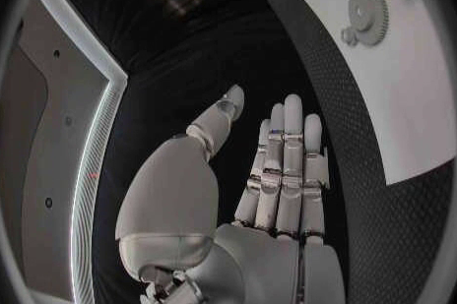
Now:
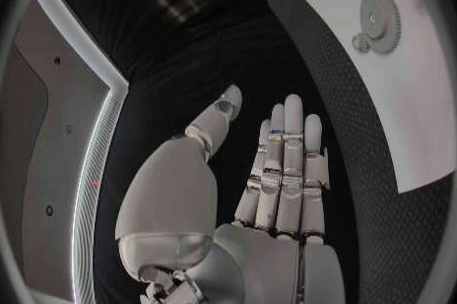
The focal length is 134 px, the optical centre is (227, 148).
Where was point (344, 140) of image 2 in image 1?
[335, 132]
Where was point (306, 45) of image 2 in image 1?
[301, 40]
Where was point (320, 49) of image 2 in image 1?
[313, 44]
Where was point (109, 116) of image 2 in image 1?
[109, 108]
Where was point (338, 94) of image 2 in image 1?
[329, 88]
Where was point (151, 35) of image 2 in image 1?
[151, 28]
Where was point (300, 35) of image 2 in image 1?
[296, 30]
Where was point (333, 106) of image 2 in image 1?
[325, 100]
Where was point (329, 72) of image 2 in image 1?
[321, 66]
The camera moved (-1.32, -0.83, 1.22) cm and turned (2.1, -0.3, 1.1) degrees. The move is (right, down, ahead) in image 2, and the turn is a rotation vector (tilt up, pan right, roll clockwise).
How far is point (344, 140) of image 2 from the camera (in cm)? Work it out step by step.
In image 1: (335, 132)
Lens distortion: too large to triangulate
Estimated depth ≈ 20.5 cm
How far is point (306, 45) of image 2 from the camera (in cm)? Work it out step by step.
In image 1: (301, 40)
Lens distortion: too large to triangulate
Estimated depth ≈ 27.5 cm
